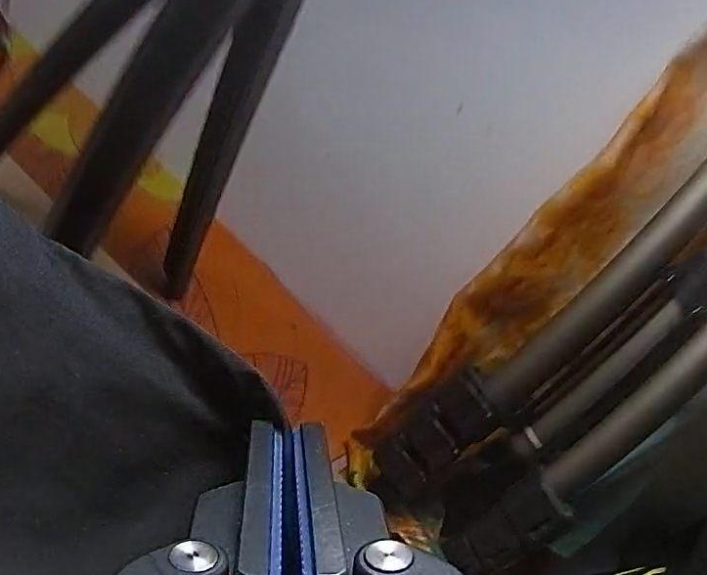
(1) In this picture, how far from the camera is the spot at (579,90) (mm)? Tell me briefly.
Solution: Somewhere near 291 mm.
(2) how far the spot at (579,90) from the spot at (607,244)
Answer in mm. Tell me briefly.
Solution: The distance is about 104 mm.
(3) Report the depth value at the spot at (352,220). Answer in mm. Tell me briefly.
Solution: The camera is 345 mm from the spot at (352,220).
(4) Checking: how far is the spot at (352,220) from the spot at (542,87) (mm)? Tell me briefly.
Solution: My estimate is 130 mm.
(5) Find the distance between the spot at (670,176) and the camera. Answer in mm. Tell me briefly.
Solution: Somewhere near 219 mm.
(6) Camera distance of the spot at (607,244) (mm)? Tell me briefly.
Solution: 233 mm from the camera.
